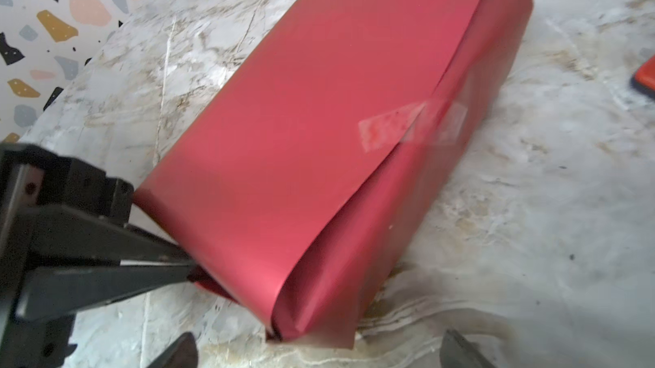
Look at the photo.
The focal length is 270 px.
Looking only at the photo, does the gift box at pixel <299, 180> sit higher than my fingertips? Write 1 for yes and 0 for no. 1
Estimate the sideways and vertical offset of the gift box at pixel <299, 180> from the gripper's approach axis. left by 0.7 centimetres / up by 3.7 centimetres
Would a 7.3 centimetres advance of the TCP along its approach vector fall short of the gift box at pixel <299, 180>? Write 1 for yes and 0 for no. 0
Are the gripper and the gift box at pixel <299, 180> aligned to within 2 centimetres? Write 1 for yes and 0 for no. 0
